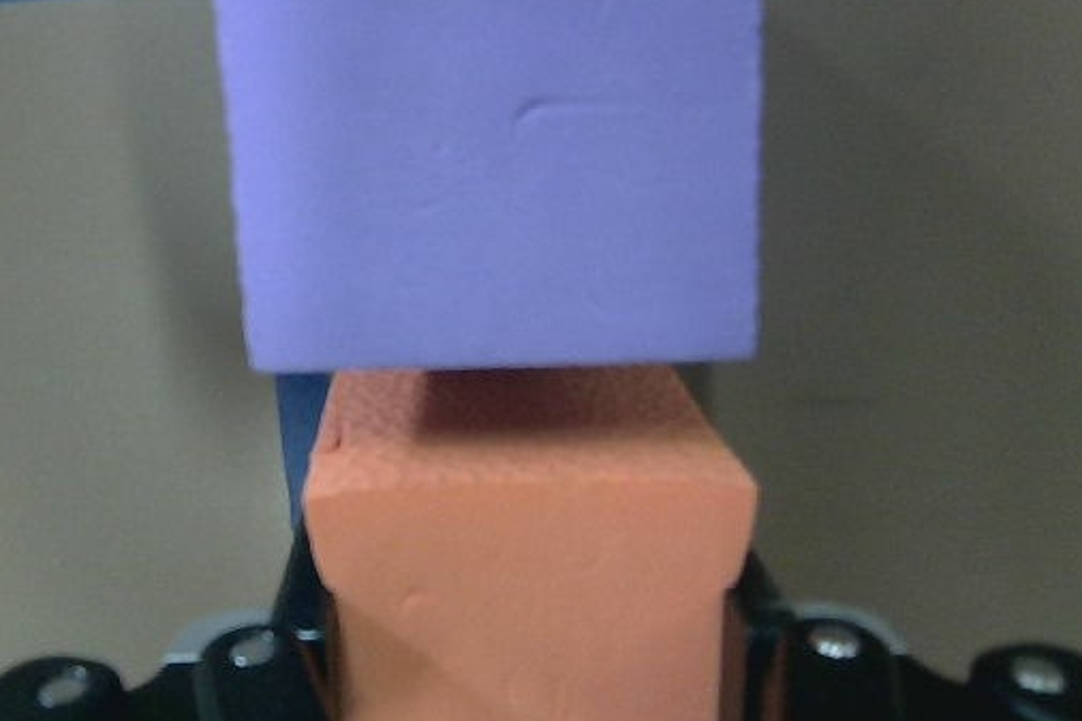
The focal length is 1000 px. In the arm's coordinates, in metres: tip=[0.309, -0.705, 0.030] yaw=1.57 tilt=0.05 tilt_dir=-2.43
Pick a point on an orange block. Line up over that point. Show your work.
Orange block: pixel (524, 595)
Going straight down, the gripper lands at: (517, 554)
Offset right in the image ≈ 0.001 m
Offset up in the image ≈ 0.006 m, after correcting for the viewing angle (in raw pixels, the point is below the landing spot)
Image right, in the arm's axes = (cos(yaw), sin(yaw)) = (cos(1.57), sin(1.57)) = (0.001, 1.000)
Image up, in the arm's axes = (-sin(yaw), cos(yaw)) = (-1.000, 0.001)
Move = offset right * image right + offset up * image up = 0.001 * (0.001, 1.000) + 0.006 * (-1.000, 0.001) = (-0.006, 0.001) m
Target = tip + move = (0.309, -0.705) + (-0.006, 0.001) = (0.303, -0.704) m
Distance to move = sqrt((-0.006)^2 + 0.001^2) = 0.006 m
Lined up to begin with (within 0.02 m)? 0.006 < 0.02, so yes
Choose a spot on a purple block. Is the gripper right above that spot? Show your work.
Purple block: pixel (492, 90)
Going straight down, the gripper lands at: (517, 554)
Offset right in the image ≈ -0.003 m
Offset up in the image ≈ 0.070 m
Image right, in the arm's axes = (cos(yaw), sin(yaw)) = (cos(1.57), sin(1.57)) = (0.001, 1.000)
Image up, in the arm's axes = (-sin(yaw), cos(yaw)) = (-1.000, 0.001)
Move = offset right * image right + offset up * image up = -0.003 * (0.001, 1.000) + 0.070 * (-1.000, 0.001) = (-0.070, -0.003) m
Target = tip + move = (0.309, -0.705) + (-0.070, -0.003) = (0.239, -0.708) m
Distance to move = sqrt((-0.070)^2 + (-0.003)^2) = 0.070 m
Lined up (within 0.02 m)? 0.070 >= 0.02, so no
